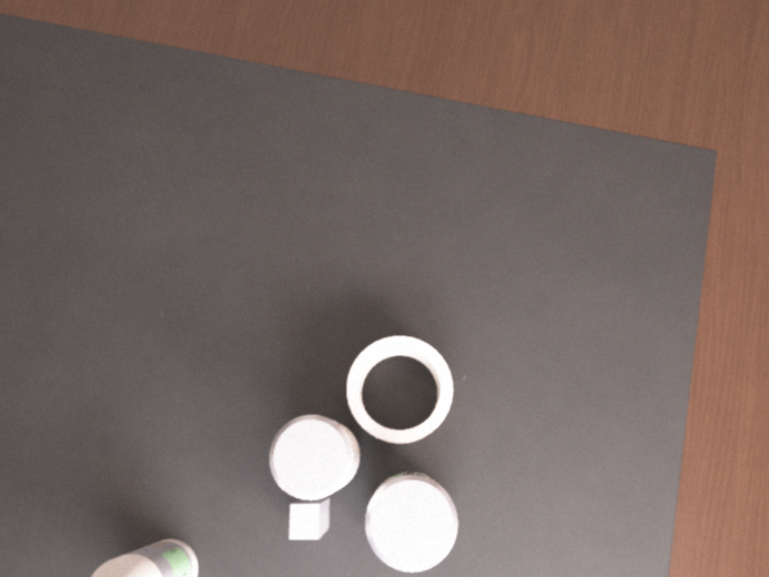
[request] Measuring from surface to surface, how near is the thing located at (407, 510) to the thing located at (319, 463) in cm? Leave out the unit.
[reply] 2.6
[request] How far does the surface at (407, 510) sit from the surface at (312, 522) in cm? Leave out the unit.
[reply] 8.3
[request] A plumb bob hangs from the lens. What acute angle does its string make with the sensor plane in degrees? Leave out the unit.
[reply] 76
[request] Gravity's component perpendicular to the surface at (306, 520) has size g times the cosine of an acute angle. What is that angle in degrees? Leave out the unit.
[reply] 0
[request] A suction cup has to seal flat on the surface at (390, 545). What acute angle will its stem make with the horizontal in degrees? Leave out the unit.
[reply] 90
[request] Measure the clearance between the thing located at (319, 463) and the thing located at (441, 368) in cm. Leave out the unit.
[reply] 1.2
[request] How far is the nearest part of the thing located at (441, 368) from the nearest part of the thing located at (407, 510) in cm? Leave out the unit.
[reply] 2.7
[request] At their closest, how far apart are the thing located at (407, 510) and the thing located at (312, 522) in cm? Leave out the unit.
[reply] 3.9
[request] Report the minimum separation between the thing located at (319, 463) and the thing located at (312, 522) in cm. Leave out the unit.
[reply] 0.6
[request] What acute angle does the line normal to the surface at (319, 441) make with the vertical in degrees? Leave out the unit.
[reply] 0
